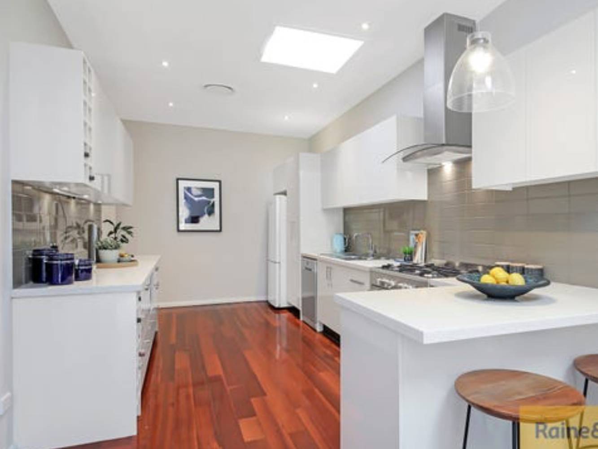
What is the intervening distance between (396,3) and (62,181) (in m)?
2.51

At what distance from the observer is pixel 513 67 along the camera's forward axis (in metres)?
2.06

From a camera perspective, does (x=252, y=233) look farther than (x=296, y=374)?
Yes

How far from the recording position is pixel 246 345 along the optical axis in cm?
360

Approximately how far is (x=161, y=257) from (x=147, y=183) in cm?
113

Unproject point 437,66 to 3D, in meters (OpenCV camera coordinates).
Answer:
(1.05, -1.20, 2.65)

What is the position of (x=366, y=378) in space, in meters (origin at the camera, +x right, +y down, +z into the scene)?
(0.28, 0.64, 1.44)

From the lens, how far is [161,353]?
3.39 metres

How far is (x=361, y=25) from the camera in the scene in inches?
108

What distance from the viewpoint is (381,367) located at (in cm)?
135

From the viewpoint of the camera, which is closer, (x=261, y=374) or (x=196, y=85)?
(x=261, y=374)

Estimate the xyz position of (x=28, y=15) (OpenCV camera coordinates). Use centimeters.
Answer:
(-168, -130, 217)

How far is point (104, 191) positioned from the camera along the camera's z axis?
113 inches

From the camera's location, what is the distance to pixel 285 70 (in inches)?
139

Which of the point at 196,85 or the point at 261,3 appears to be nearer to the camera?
the point at 261,3

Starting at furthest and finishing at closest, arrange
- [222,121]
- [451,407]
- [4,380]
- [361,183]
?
[222,121], [361,183], [4,380], [451,407]

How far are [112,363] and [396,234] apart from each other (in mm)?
2843

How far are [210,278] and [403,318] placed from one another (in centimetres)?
463

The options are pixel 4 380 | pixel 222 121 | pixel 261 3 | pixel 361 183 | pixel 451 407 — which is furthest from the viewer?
pixel 222 121

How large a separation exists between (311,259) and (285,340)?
100cm

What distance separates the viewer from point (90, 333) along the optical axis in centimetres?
201

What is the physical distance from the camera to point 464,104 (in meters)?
1.73

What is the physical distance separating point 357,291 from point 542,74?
2175 mm
